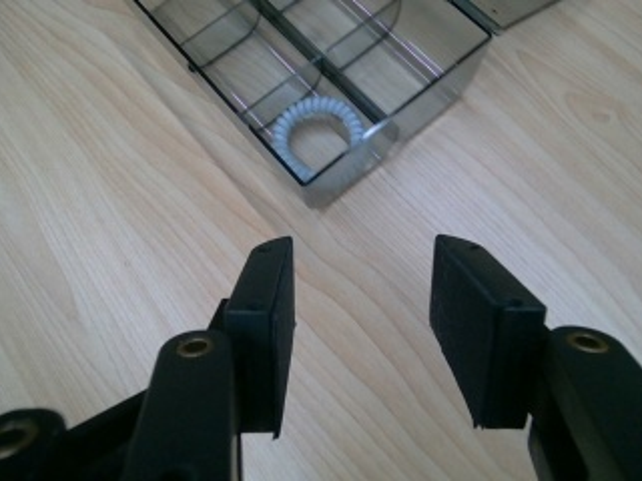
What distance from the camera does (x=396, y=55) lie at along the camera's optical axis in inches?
10.44

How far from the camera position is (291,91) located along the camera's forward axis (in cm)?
25.6

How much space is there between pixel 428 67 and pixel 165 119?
0.161 meters

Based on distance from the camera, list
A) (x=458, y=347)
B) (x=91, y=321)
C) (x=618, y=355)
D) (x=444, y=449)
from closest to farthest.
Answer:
(x=618, y=355)
(x=458, y=347)
(x=444, y=449)
(x=91, y=321)

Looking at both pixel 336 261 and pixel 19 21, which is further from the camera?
pixel 19 21

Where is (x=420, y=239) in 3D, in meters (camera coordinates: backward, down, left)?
(-0.234, -0.001, -0.054)

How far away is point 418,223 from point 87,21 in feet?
0.824

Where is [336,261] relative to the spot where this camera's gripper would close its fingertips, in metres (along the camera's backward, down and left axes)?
(-0.121, 0.003, 0.002)

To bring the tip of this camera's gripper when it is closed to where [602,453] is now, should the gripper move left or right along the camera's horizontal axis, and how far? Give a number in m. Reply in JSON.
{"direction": "right", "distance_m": 0.023}

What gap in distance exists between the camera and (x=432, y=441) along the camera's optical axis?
207mm

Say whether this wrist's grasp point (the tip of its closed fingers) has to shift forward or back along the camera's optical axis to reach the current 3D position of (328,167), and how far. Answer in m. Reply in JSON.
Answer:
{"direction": "forward", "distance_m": 0.086}

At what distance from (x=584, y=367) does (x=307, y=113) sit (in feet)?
0.706

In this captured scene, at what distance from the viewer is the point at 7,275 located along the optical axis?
0.789 feet

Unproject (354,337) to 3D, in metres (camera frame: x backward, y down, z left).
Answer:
(-0.222, 0.050, -0.017)

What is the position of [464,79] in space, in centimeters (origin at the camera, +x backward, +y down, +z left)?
(-23.4, -8.7, -7.8)

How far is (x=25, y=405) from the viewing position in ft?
0.725

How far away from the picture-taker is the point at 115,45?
279mm

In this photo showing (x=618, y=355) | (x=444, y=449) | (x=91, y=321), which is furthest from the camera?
(x=91, y=321)

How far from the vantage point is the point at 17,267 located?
241 millimetres

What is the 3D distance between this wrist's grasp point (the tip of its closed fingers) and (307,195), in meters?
0.104

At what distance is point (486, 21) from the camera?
0.217 metres

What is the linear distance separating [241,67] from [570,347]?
253 mm

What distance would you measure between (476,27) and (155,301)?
0.714 ft

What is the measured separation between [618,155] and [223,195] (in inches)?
8.81

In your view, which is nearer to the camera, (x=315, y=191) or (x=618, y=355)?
(x=618, y=355)

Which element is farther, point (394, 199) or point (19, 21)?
point (19, 21)

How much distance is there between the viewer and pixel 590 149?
0.243 m
